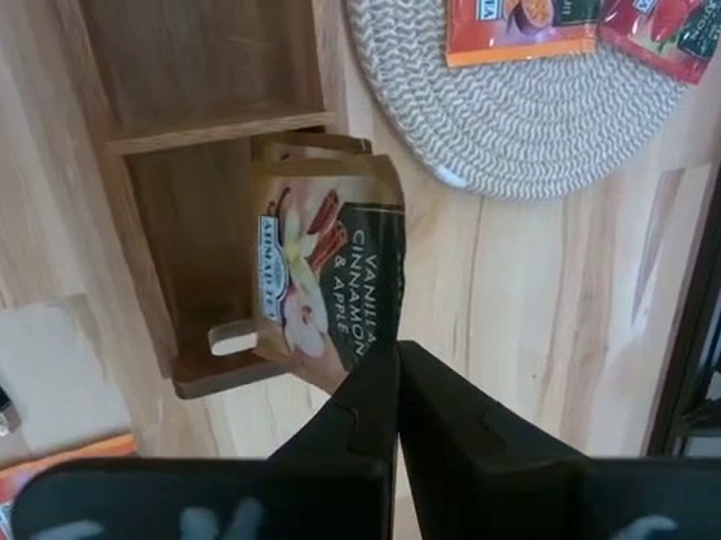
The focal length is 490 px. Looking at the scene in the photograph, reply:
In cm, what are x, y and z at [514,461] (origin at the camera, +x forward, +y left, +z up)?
(5.8, -1.8, -2.3)

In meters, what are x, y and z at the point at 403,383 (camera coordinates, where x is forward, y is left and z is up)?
(0.087, -0.008, -0.020)

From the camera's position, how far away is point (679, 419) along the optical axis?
37.2cm

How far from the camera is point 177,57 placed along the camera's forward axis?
0.175m

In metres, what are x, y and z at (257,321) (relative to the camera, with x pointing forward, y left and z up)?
(0.154, 0.033, -0.016)

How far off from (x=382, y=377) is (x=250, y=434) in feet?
0.640

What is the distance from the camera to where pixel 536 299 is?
29.4 cm

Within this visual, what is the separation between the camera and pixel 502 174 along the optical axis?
0.238 meters

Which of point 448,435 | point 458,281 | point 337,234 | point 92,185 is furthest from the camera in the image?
point 458,281

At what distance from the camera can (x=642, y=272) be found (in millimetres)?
318

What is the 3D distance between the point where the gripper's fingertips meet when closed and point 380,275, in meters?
0.019

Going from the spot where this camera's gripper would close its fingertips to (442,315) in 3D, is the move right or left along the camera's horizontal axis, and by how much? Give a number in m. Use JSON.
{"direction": "right", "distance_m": 0.037}

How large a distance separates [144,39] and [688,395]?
16.29 inches

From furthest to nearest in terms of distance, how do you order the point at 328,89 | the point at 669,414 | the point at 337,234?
the point at 669,414, the point at 328,89, the point at 337,234

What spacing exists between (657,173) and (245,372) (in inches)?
10.34

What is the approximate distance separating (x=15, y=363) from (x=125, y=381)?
4.4cm

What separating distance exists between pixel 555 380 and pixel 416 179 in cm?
18.2

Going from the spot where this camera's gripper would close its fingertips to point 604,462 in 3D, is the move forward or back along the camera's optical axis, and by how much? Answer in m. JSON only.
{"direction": "back", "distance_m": 0.073}

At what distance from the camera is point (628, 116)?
0.832 feet

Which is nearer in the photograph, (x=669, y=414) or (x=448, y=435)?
(x=448, y=435)

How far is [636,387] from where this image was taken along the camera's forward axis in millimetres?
365

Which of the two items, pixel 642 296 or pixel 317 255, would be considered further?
pixel 642 296

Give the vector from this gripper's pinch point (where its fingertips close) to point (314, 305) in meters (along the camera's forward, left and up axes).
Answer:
(0.021, 0.020, 0.010)

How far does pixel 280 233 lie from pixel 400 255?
0.041 m

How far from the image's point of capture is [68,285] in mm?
196

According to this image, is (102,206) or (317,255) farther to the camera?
(102,206)

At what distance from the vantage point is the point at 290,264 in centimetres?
13.6
